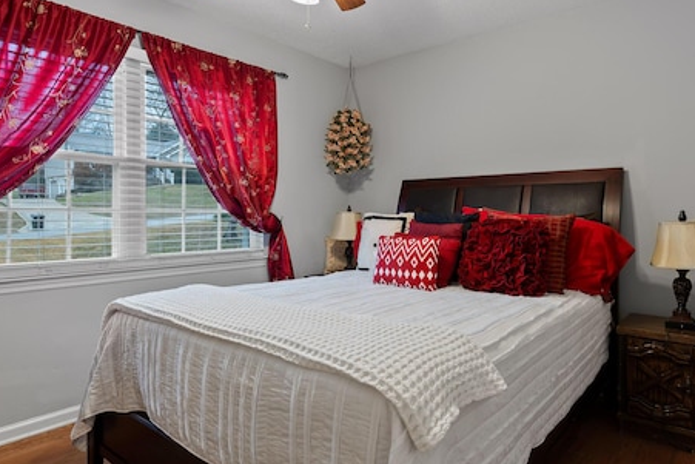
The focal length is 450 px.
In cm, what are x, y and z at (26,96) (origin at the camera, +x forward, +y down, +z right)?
(256, -73, -170)

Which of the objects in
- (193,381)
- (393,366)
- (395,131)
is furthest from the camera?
(395,131)

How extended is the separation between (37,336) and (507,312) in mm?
2544

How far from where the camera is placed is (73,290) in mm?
2847

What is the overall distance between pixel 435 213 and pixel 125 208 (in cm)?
215

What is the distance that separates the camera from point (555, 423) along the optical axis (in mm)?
1855

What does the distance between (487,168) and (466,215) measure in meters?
0.68

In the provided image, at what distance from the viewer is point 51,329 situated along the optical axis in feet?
9.08

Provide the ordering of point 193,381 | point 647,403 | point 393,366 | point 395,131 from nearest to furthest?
1. point 393,366
2. point 193,381
3. point 647,403
4. point 395,131

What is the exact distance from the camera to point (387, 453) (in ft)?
3.60

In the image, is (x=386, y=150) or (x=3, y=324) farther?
(x=386, y=150)

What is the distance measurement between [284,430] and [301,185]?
114 inches

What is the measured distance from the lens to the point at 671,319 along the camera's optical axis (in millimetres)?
2373

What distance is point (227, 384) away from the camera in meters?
1.51

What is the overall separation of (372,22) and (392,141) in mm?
1105

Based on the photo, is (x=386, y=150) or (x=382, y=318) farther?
(x=386, y=150)

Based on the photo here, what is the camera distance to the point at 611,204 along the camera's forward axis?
2758 mm

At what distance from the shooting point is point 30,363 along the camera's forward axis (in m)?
2.70

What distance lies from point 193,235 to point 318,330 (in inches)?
86.4

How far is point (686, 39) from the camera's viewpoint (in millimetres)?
2553

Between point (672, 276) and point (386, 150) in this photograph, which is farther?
point (386, 150)

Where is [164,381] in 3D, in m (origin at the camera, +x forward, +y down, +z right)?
(1.77, 0.55, -0.67)

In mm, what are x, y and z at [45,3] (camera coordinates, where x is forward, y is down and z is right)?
(2593, -1256, -1642)
